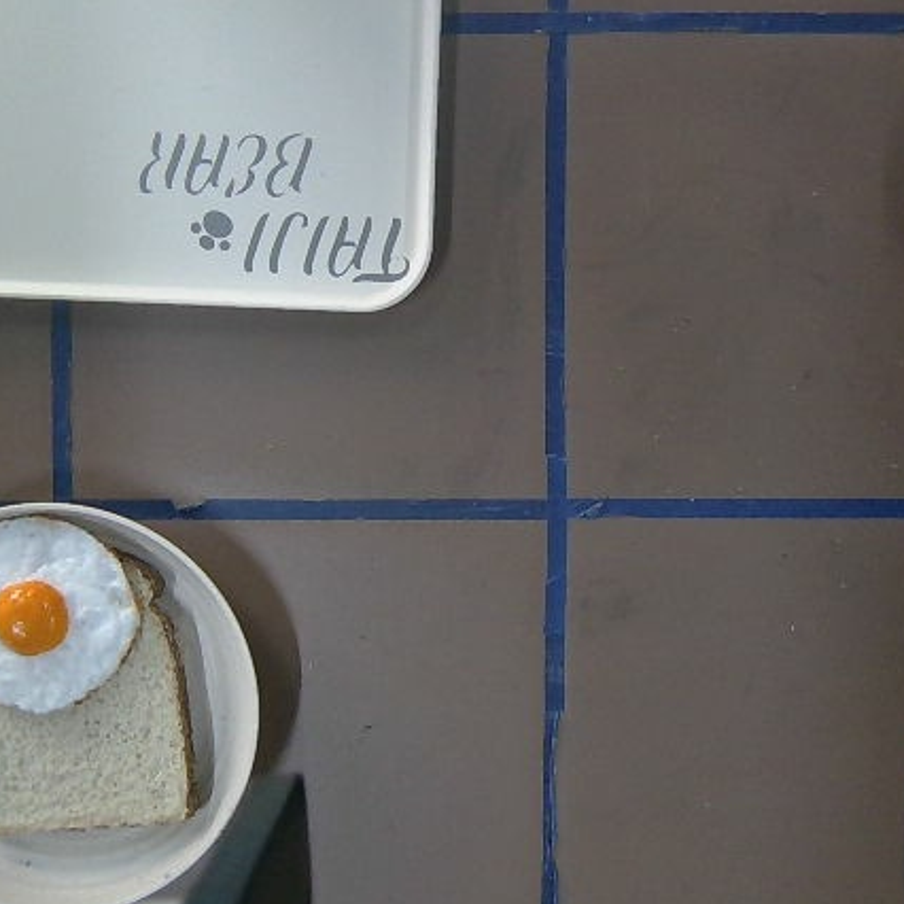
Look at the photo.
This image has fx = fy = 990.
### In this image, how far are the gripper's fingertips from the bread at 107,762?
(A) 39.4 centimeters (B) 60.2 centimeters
(A) 39.4 centimeters

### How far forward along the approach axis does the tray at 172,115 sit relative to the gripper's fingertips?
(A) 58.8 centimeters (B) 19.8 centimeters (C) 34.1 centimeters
(C) 34.1 centimeters

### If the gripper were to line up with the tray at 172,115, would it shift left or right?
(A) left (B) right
(A) left

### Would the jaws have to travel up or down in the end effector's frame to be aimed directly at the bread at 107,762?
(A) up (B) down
(B) down

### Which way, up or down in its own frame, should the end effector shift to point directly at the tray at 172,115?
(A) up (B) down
(A) up

